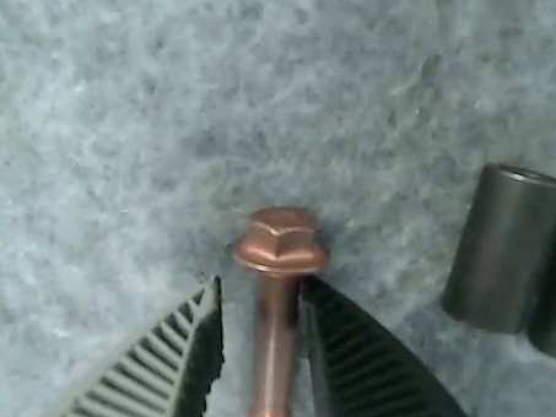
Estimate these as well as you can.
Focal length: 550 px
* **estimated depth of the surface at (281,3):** 11.5 centimetres.
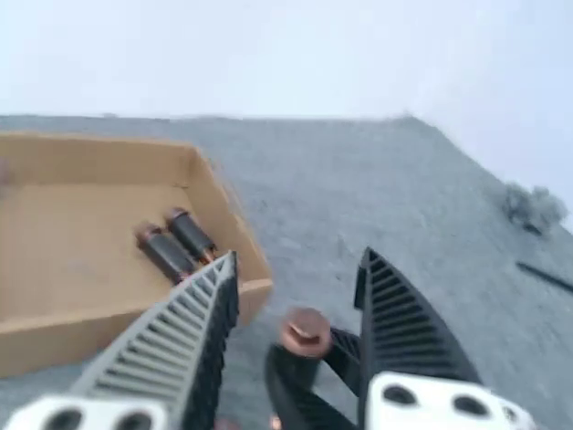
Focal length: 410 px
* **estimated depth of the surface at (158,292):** 27.8 centimetres.
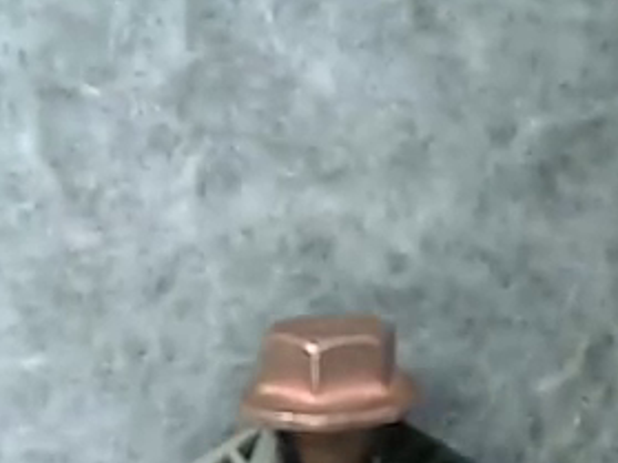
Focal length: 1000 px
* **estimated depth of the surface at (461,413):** 12.3 centimetres.
